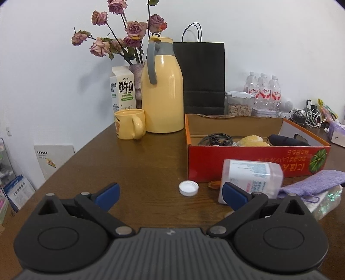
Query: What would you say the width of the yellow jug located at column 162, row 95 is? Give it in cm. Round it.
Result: ~13 cm
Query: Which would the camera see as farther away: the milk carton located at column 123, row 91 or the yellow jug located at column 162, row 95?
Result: the milk carton
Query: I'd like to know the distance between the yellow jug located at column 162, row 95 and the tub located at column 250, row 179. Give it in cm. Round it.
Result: ~37 cm
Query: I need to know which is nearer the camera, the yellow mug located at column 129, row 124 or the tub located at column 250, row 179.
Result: the tub
